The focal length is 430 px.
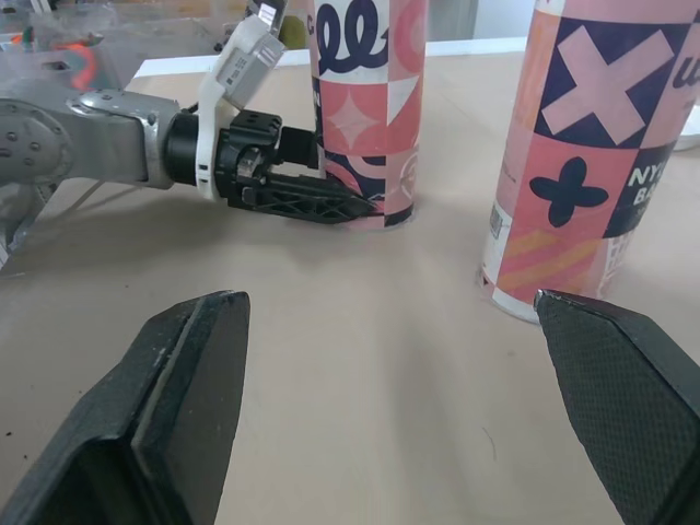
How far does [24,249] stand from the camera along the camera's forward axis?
285mm

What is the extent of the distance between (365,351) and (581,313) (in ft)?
0.45

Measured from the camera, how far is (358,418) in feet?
0.60

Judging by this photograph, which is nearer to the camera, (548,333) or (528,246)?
(548,333)

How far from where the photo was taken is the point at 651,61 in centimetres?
14.5

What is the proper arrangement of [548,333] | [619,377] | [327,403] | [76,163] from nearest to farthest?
[619,377], [548,333], [327,403], [76,163]

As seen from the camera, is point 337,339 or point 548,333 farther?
point 337,339

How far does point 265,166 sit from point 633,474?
255 mm

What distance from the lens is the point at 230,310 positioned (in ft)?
0.27

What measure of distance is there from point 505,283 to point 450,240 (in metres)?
0.07

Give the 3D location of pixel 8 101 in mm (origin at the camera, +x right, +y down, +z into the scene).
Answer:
(-197, -92, 242)

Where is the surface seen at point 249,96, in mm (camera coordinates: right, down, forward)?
(-63, -102, 263)

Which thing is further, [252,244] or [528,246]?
[252,244]

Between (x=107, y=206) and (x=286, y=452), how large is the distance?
259 millimetres

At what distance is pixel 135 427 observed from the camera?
0.178 ft

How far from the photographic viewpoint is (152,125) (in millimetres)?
271

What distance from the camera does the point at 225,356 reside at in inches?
3.08

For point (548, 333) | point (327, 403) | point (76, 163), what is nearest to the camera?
point (548, 333)

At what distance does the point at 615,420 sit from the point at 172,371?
72 millimetres

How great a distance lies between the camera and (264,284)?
0.841 feet

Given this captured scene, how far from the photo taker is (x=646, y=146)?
16.1cm

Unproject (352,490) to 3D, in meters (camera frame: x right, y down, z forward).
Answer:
(0.000, 0.086, 0.160)

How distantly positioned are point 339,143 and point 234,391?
205 millimetres
